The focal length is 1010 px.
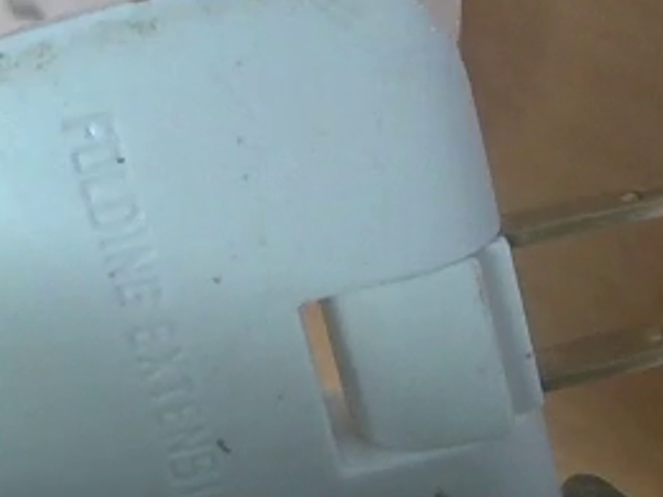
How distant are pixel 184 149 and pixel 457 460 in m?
0.032

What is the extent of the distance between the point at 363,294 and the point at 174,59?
22 millimetres

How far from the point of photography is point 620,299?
0.201 metres

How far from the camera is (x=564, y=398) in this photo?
0.200 m

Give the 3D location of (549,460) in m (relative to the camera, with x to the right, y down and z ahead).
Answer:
(0.017, 0.017, 0.085)

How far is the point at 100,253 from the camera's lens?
7.4 centimetres

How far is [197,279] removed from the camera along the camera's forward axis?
0.075 m

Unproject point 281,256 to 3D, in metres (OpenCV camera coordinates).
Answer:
(-0.004, 0.001, 0.075)

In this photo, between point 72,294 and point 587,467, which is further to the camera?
point 587,467

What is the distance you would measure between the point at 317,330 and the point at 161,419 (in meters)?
0.014

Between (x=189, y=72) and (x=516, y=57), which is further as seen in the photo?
(x=516, y=57)

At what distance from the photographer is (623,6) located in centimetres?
20.7

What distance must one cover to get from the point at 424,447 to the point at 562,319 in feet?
0.418

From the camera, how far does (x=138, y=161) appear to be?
72 mm

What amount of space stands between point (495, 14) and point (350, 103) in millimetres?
145

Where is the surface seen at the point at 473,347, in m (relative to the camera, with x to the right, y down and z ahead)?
(0.010, 0.007, 0.078)

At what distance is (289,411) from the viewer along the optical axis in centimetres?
7.8

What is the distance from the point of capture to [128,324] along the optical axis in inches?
2.96

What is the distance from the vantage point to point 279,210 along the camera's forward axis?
0.243 feet
